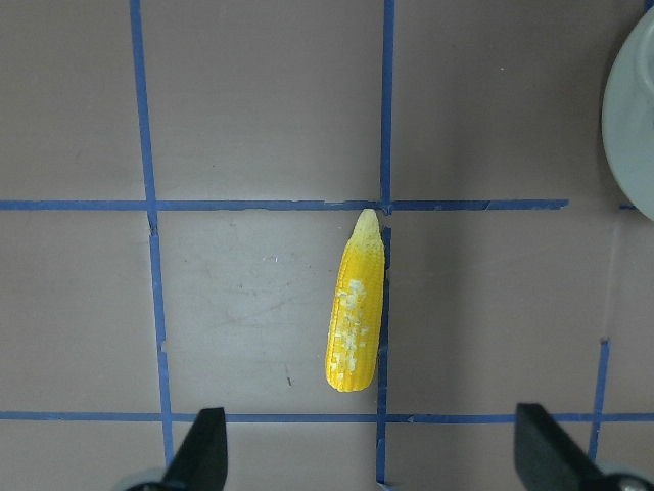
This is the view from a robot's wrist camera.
Q: What's the actual width across the corn @ x=353, y=343 (centimetres)? No need to be exact. Spell it out.
A: Four centimetres.
Q: Let me know the depth of the corn @ x=353, y=343. In centimetres, please. No need to be exact. Spell it out.
A: Forty-five centimetres.
Q: wondering how long the corn @ x=353, y=343 is
In centimetres, please. No need to be exact. Spell it out.
A: Eighteen centimetres.
